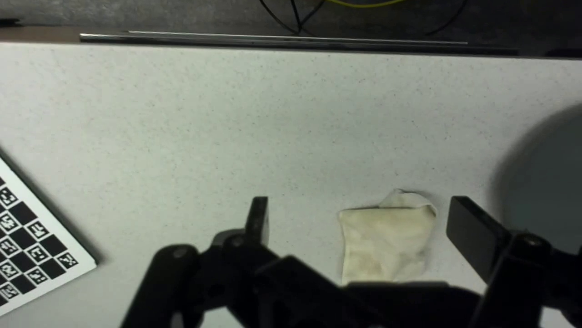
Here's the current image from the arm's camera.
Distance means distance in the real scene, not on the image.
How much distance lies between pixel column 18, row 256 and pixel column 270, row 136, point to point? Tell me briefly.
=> Around 43.8 centimeters.
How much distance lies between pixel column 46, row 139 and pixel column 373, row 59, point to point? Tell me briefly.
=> Around 43.9 centimeters.
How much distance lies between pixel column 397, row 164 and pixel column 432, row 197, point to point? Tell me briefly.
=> Around 7.6 centimeters.
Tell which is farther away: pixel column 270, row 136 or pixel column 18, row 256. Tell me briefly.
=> Pixel column 18, row 256 is the farther one.
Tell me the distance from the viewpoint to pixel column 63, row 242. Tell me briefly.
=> About 50.7 centimeters.
